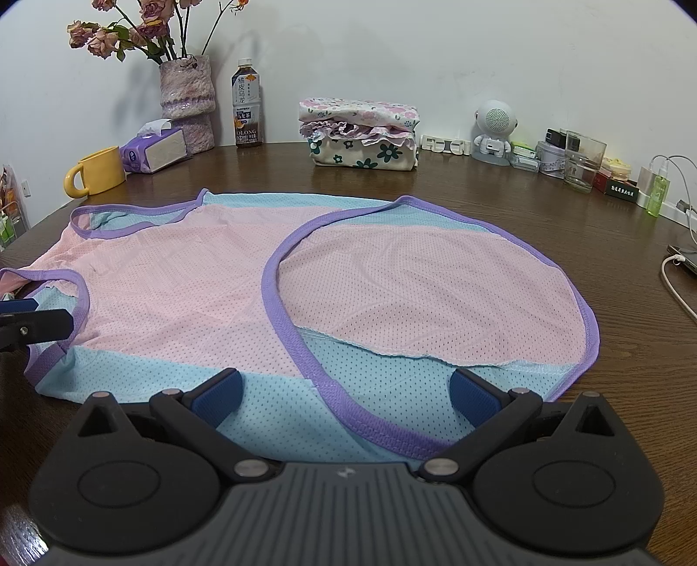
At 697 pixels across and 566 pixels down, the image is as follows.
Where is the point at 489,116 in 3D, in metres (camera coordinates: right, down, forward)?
(0.273, -0.342, 0.515)

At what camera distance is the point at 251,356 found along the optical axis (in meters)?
0.166

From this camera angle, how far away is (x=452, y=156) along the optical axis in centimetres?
57.9

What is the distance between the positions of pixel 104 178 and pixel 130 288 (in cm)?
44.8

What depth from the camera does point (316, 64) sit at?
1.896 feet

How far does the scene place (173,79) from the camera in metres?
0.520

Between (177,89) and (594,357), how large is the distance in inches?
31.89

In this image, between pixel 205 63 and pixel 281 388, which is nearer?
pixel 281 388

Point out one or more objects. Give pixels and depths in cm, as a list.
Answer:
- white speaker (495, 130): 53.4 cm

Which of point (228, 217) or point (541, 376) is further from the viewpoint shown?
point (228, 217)

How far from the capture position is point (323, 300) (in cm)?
20.8

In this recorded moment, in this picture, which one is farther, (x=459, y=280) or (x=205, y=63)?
(x=205, y=63)

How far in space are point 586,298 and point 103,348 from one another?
14.12 inches

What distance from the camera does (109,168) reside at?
469mm

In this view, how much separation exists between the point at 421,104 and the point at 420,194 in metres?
0.356

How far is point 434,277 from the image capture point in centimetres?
23.1

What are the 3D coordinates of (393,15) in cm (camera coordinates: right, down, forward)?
(9.4, -57.8, 48.5)

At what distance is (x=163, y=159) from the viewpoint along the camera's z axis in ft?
1.773
